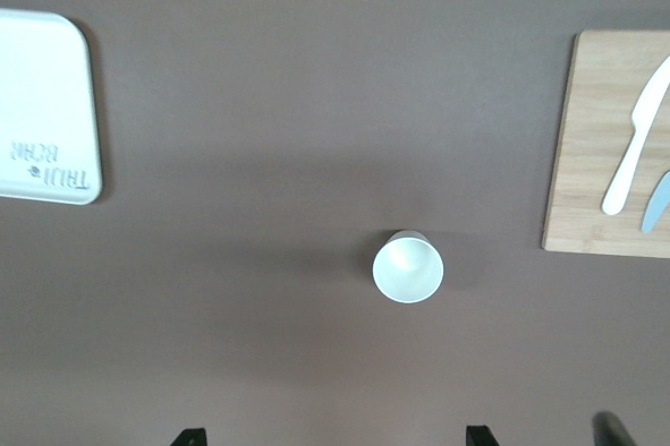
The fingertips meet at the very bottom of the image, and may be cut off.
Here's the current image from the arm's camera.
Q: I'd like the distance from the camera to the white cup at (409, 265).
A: about 524 mm
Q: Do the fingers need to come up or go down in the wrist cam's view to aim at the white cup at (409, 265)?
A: up
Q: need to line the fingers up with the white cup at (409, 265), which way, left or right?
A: right
